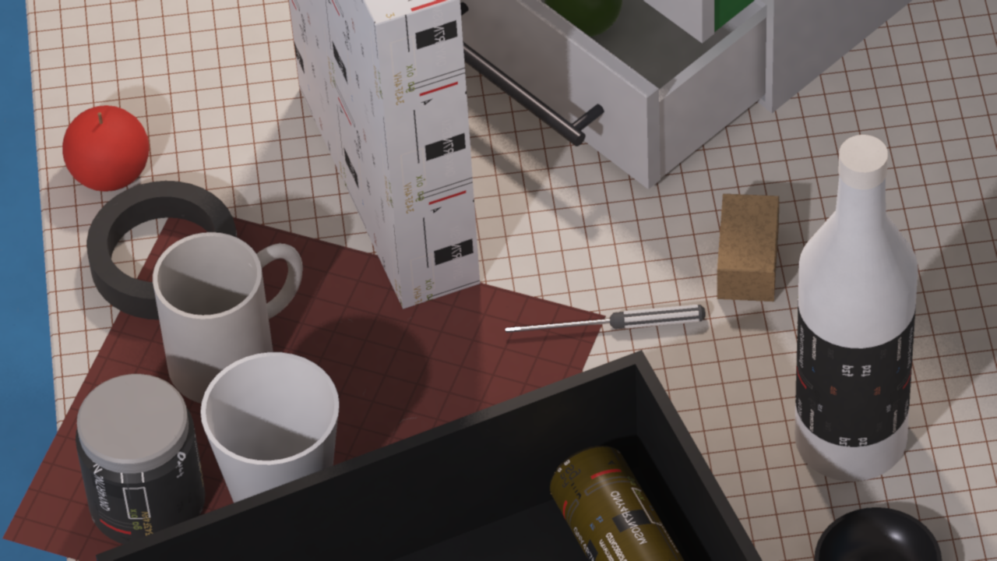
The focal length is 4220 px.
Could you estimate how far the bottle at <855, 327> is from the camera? 2.69 m
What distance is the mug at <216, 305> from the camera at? 2.91 m
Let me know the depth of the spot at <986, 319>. 2.91 m
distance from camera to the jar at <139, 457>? 2.74 m
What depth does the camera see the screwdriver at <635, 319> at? 2.90 m
